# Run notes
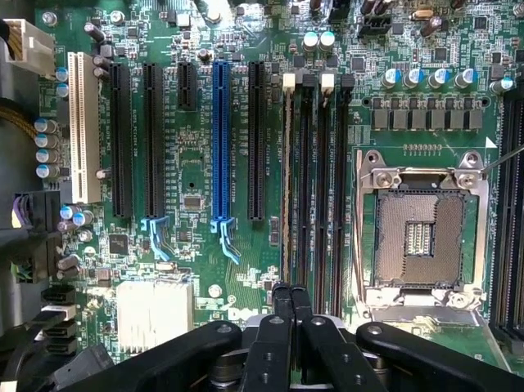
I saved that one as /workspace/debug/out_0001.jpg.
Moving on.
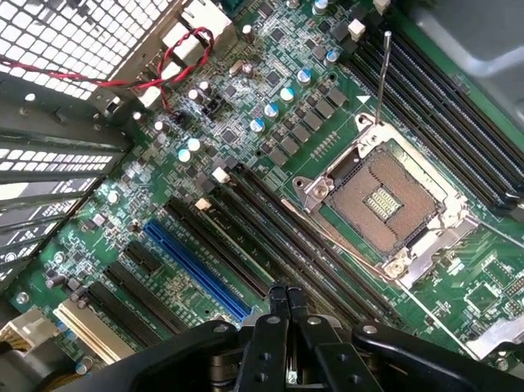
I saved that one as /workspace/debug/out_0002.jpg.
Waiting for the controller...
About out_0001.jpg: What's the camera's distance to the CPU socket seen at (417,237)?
The CPU socket seen at (417,237) sits 18.8 centimetres from the camera.
